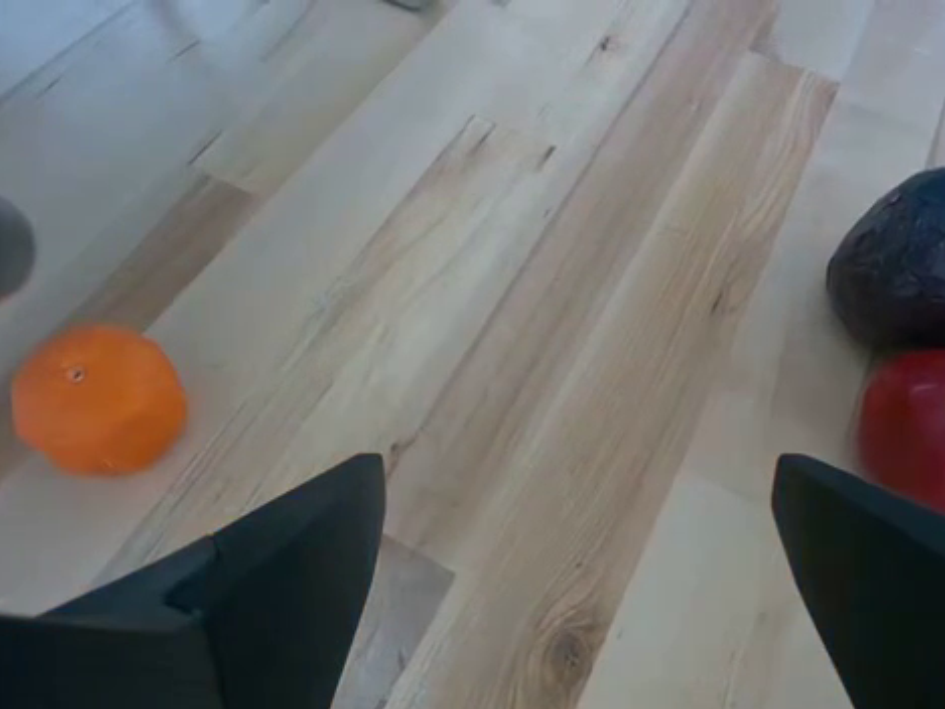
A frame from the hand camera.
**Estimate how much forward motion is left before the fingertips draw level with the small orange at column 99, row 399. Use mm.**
~67 millimetres

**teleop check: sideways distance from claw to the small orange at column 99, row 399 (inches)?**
left 5.1 inches

